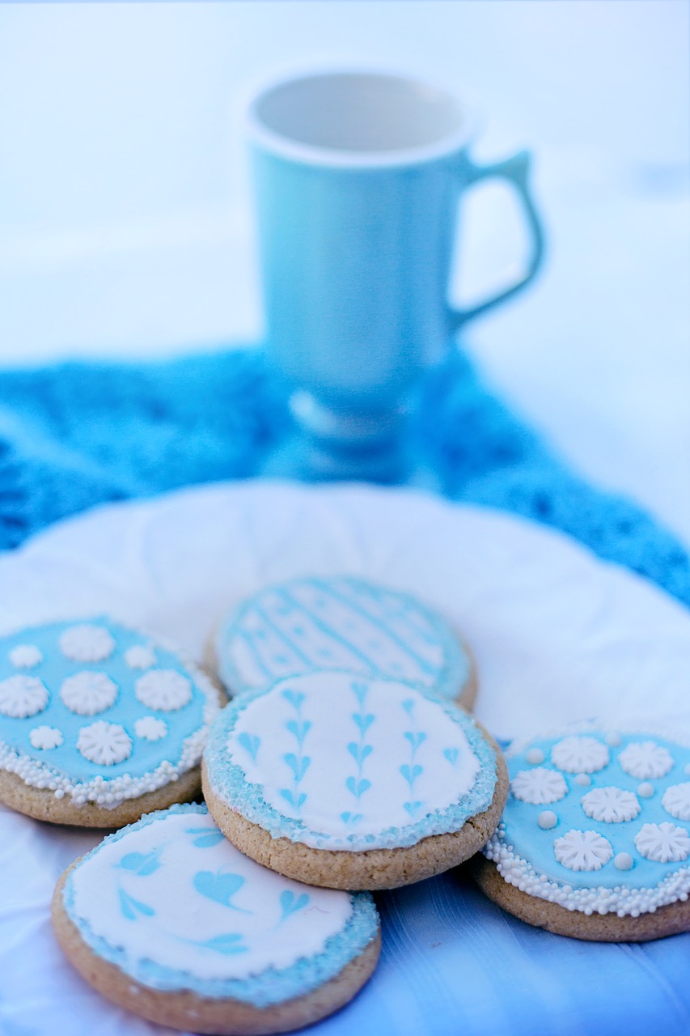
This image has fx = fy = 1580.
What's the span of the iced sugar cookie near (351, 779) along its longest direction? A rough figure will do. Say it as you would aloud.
Eight centimetres
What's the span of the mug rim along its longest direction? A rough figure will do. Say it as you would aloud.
Eight centimetres
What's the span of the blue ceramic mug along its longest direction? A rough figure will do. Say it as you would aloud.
Fourteen centimetres
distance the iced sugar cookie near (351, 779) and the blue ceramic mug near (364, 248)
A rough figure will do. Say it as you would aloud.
Nineteen centimetres
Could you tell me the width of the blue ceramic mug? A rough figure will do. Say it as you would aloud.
Ten centimetres
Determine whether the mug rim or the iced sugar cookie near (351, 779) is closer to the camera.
The iced sugar cookie
